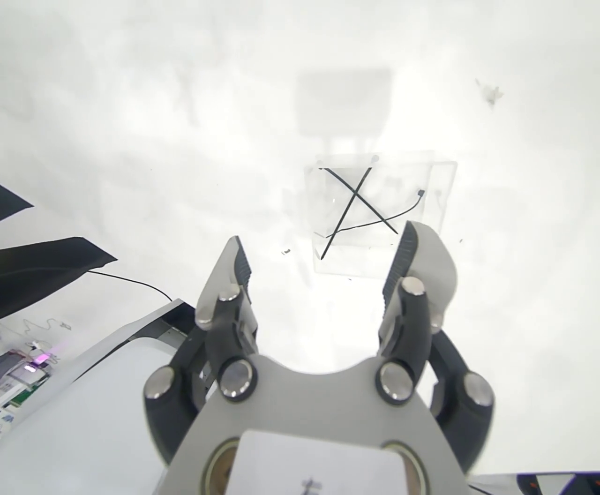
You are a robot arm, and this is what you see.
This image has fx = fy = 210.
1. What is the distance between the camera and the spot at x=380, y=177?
about 17.1 cm
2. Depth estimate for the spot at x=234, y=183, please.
about 20.4 cm
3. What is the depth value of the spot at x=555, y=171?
about 14.3 cm
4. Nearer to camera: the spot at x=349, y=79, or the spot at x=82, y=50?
the spot at x=349, y=79
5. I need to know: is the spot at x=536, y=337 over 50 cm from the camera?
no
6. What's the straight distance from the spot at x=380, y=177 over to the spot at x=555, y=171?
about 11.5 cm
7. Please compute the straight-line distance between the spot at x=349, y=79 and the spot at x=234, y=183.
about 13.3 cm
